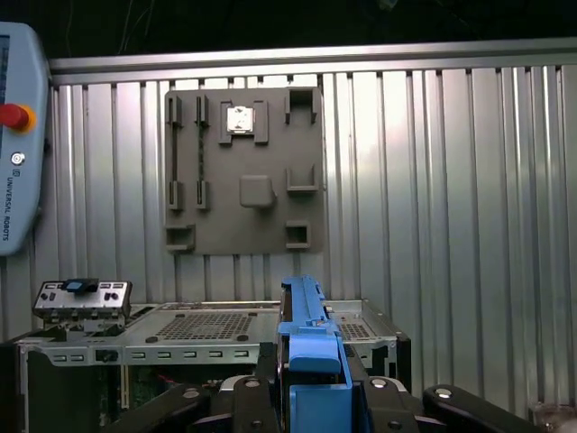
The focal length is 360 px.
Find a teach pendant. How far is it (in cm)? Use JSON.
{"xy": [18, 135], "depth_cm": 44.3}
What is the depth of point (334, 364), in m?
0.119
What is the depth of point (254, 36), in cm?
132.6
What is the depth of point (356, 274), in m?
0.474
